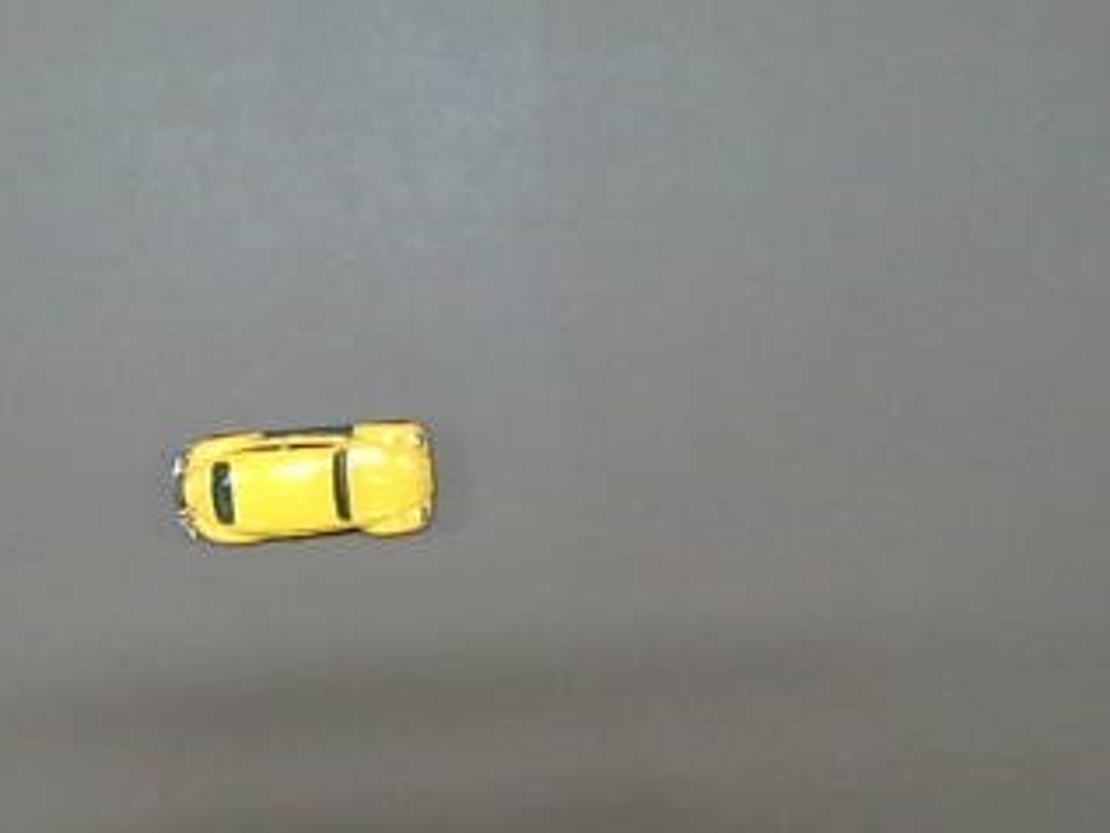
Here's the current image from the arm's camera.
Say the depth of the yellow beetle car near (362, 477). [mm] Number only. 568
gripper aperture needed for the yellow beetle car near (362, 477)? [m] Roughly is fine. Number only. 0.05
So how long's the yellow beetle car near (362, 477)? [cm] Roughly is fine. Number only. 11
